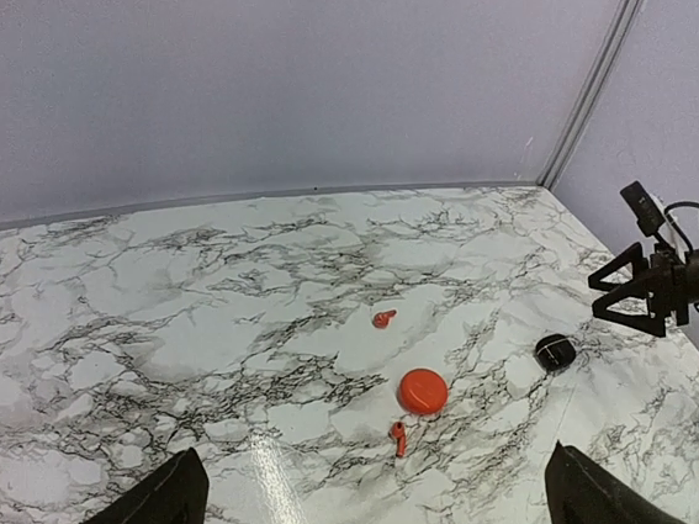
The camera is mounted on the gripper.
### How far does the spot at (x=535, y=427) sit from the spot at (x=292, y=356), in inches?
10.5in.

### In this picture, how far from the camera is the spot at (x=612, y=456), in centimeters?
36.9cm.

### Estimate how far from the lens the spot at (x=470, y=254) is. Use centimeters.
59.0cm.

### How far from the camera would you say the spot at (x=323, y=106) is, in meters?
0.563m.

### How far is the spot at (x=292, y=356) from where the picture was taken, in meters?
0.408m.

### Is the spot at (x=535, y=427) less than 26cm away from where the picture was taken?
Nope.

